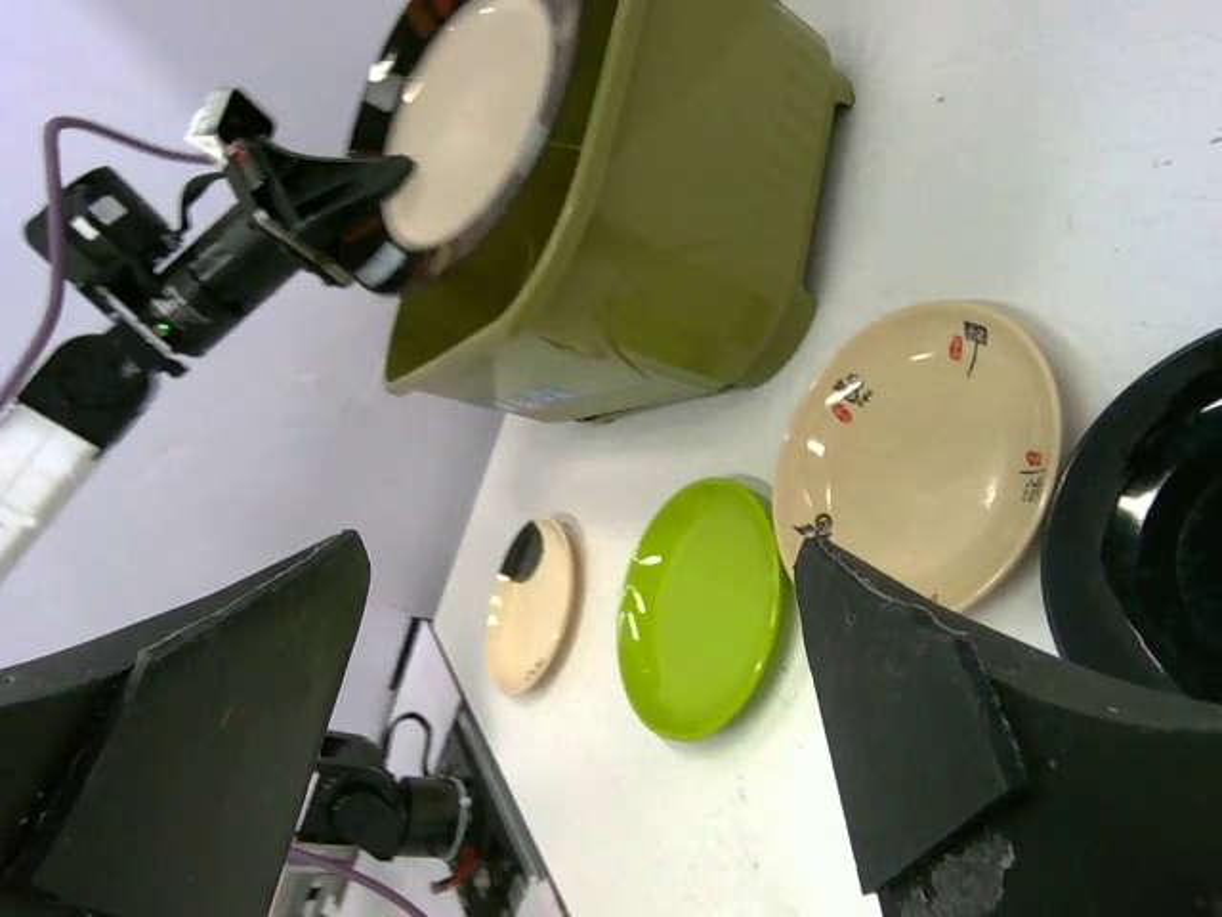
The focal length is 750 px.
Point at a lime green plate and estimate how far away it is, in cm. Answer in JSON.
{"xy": [701, 602], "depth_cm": 44.6}
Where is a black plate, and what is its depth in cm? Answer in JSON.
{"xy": [1135, 526], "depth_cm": 24.4}
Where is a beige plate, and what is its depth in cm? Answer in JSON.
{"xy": [923, 444], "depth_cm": 33.9}
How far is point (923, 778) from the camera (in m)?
0.093
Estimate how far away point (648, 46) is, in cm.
36.1
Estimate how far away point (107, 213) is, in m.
0.468
